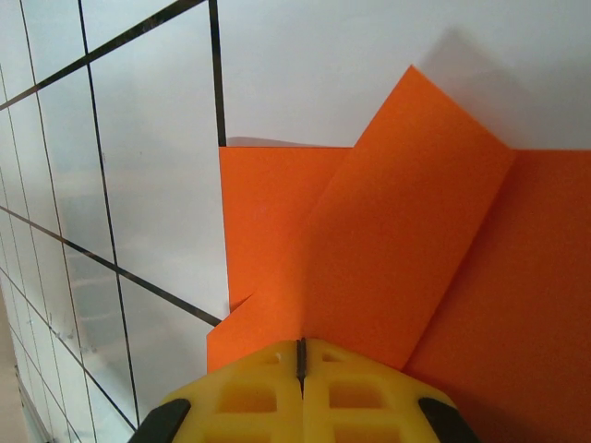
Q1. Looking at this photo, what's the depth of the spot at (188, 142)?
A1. 0.117m

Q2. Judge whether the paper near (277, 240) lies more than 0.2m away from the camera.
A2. no

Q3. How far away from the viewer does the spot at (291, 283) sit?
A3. 0.093m

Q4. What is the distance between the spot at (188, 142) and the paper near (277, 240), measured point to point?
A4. 0.048m

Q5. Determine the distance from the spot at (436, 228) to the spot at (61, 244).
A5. 0.270m

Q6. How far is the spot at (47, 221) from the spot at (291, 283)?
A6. 0.260m

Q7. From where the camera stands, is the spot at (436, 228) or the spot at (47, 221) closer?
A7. the spot at (436, 228)

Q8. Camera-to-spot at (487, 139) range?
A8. 0.057m

